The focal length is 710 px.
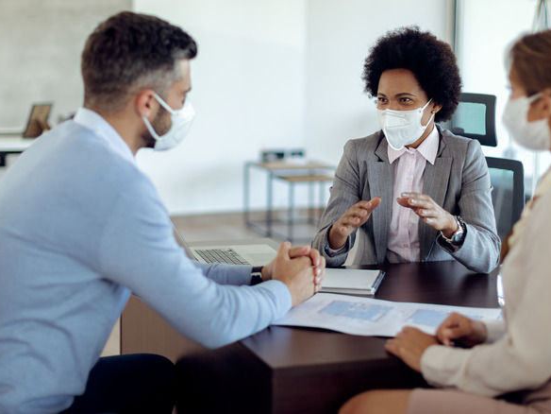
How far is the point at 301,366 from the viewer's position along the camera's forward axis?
3.96 feet

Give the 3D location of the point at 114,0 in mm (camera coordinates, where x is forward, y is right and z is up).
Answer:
(6560, -1467, 1881)

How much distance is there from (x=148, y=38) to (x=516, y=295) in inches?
32.3

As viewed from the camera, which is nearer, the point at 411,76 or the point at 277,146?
the point at 411,76

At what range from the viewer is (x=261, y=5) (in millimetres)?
6769

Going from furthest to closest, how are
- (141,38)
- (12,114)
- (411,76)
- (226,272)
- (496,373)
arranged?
1. (12,114)
2. (411,76)
3. (226,272)
4. (141,38)
5. (496,373)

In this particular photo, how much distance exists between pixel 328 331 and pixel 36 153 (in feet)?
2.15

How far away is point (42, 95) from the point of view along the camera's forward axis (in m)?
6.55

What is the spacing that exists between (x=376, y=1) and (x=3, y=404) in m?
5.98

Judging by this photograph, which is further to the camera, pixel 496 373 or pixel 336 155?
pixel 336 155

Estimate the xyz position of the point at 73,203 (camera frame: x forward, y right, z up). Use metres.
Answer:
(1.27, -0.36, 0.01)

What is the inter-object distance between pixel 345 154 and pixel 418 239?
0.37 meters

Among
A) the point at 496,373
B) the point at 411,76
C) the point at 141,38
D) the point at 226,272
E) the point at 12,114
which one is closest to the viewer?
the point at 496,373

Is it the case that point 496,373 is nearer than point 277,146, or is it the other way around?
point 496,373

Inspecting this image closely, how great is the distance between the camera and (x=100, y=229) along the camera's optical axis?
4.13ft

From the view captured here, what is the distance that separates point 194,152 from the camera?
22.1ft

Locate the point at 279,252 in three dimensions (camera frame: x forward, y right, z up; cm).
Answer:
(165, 1, -11)

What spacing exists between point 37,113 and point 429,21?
3.46m

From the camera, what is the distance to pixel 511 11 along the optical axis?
5296mm

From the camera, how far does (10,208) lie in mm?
1306

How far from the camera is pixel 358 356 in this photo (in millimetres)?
1253

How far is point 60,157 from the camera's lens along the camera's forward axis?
4.31 feet

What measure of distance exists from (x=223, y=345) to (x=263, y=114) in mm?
5719
